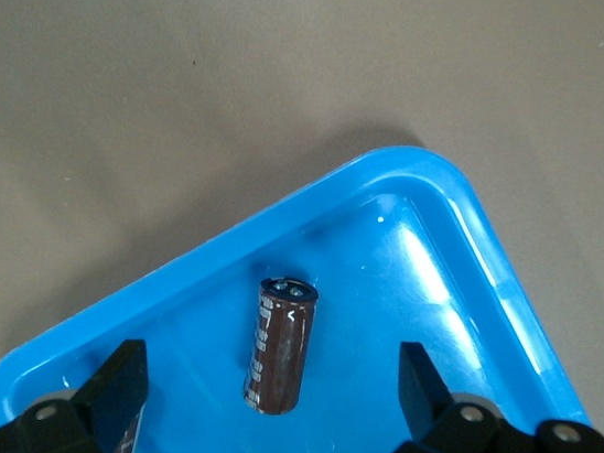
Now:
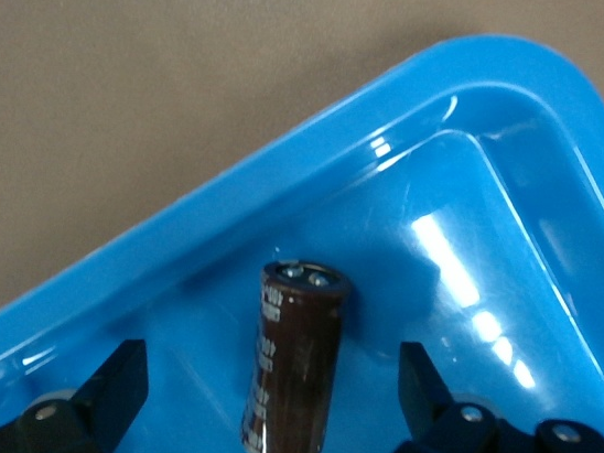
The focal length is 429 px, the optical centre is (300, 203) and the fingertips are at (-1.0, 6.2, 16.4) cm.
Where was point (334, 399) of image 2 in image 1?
[305, 367]
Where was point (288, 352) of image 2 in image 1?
[276, 339]
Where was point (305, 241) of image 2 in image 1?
[288, 263]
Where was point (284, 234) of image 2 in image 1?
[274, 258]
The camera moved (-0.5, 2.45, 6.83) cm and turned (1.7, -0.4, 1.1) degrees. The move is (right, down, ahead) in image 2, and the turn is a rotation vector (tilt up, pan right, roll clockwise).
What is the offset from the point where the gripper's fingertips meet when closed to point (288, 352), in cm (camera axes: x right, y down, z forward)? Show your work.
Match in image 1: (276, 339)
Lens distortion: small
Without the rotation = (276, 339) rotated by (-1.7, 0.4, -1.1) degrees = (282, 354)
Disparity in x = 282 - 288 = -6 px, too small to triangulate
Depth by eye ≈ 12.5 cm
Right of the camera = (x - centre x) × depth / focal length = (288 - 300) × 12.5 / 429 = -0.3 cm
Down from the camera = (y - centre y) × depth / focal length = (352 - 203) × 12.5 / 429 = 4.3 cm
From the fingertips = (right, down, depth) - fingertips = (-0.3, 4.3, 12.5) - (-1.0, 6.2, 16.4) = (0.7, -1.9, -3.9) cm
Between the fingers? no
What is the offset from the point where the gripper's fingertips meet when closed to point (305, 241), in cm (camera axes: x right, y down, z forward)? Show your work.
Match in image 1: (288, 263)
Lens distortion: small
Without the rotation = (288, 263) rotated by (-1.7, 0.4, -1.1) degrees = (292, 276)
Disparity in y = 276 - 241 = 35 px
Pixels from centre = 276 - 203 = 73 px
Depth = (focal length × move down - pixels from centre × move ahead) / disparity = (429 × 2.45 - 73 × 6.83) / 35 = (1051.05 - 498.59) / 35 = 552.46 / 35 = 15.8 cm
Right of the camera = (x - centre x) × depth / focal length = (305 - 300) × 15.8 / 429 = 0.2 cm
Down from the camera = (y - centre y) × depth / focal length = (241 - 203) × 15.8 / 429 = 1.4 cm
From the fingertips = (right, down, depth) - fingertips = (0.2, 1.4, 15.8) - (-1.0, 6.2, 16.4) = (1.2, -4.8, -0.6) cm
Between the fingers? no
